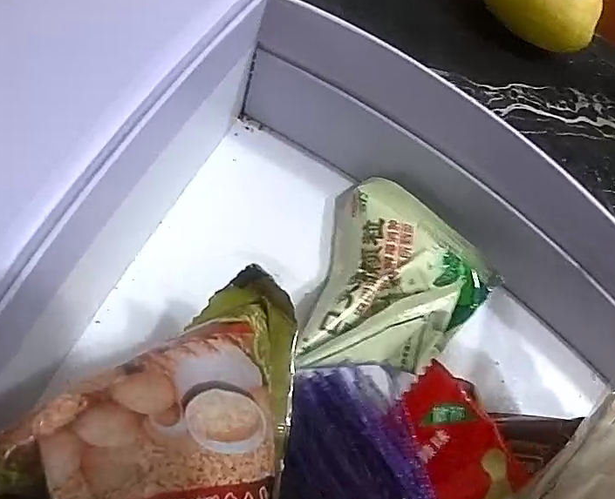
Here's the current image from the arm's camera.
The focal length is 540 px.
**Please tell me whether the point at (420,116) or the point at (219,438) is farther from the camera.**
the point at (420,116)

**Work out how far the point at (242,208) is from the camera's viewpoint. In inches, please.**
about 6.3 inches

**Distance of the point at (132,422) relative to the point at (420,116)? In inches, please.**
about 4.2 inches

